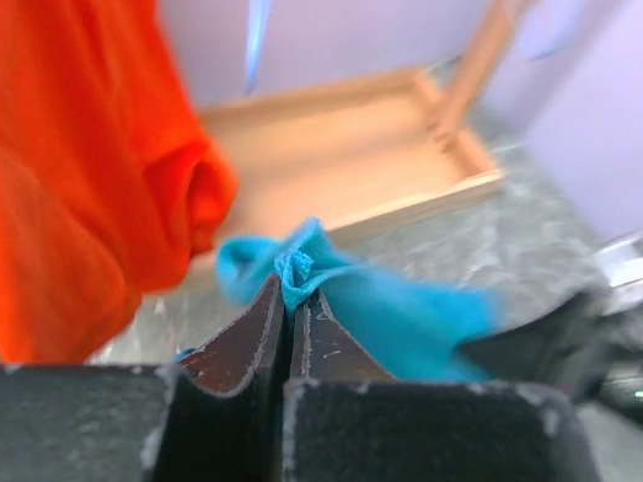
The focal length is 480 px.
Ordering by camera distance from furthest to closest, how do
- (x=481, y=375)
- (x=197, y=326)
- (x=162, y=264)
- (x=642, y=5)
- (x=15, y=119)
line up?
(x=642, y=5) → (x=197, y=326) → (x=162, y=264) → (x=481, y=375) → (x=15, y=119)

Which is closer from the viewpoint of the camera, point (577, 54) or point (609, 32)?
point (609, 32)

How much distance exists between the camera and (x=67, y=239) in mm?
258

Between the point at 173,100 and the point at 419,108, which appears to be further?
the point at 419,108

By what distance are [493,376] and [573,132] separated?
1.621 feet

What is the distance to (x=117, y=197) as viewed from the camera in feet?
1.171

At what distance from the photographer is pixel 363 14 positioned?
2.357ft

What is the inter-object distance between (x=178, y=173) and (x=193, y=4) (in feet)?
0.969

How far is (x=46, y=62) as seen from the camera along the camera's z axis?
0.248 metres

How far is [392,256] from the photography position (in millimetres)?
631

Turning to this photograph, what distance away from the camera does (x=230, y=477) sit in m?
0.059

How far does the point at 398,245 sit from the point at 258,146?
24.0 centimetres

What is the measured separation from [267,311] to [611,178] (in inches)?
28.75

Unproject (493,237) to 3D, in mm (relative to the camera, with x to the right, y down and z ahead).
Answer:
(241, -5, 675)

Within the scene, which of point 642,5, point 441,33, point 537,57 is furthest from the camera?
point 441,33

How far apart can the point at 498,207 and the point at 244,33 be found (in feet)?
1.453

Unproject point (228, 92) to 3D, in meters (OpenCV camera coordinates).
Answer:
(-0.146, -0.232, 0.746)

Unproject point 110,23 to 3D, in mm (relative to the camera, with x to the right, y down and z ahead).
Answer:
(-168, -173, 374)

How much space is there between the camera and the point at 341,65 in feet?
2.588

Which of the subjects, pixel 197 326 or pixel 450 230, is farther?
pixel 450 230

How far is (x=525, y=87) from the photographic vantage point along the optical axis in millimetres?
777

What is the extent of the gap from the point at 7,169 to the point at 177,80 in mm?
416

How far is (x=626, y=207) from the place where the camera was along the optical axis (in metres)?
0.681
